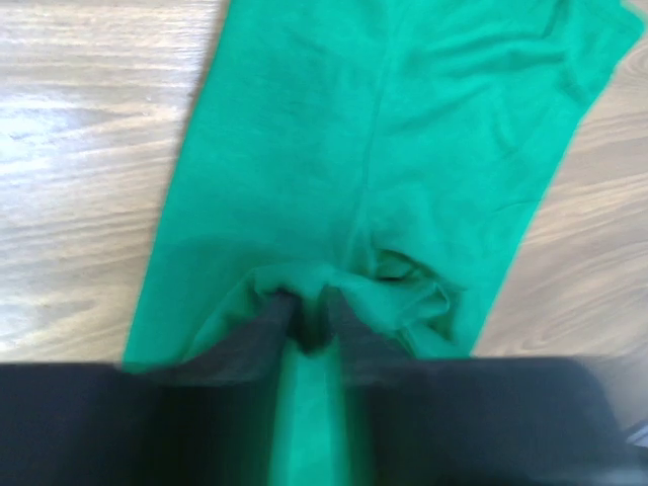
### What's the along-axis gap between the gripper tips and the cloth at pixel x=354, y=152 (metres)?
0.091

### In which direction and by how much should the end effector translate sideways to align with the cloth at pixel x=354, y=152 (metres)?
0.021 to the right

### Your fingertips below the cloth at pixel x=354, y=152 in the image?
yes

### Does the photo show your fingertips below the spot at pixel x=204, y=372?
no

